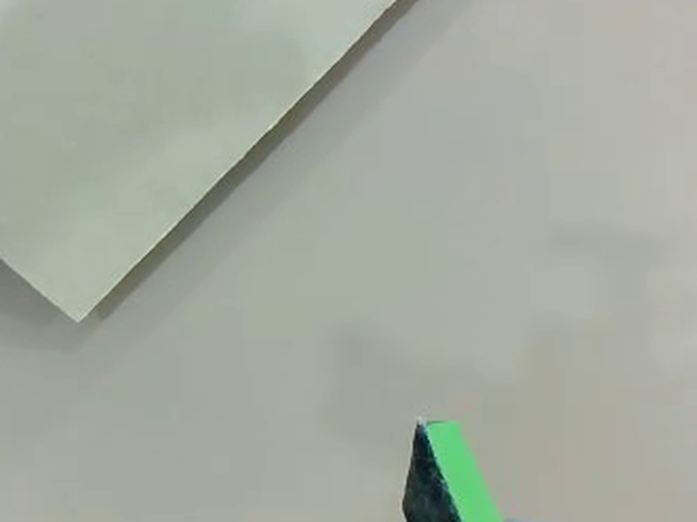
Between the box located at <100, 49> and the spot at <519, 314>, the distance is 23.1 centimetres.
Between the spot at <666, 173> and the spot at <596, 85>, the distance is 6.2 centimetres.
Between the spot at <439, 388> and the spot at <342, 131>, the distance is 13.2 centimetres.
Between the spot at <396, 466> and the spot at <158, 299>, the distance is 13.6 centimetres.
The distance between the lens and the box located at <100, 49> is 28.1 centimetres.
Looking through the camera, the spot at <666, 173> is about 39.5 centimetres away.
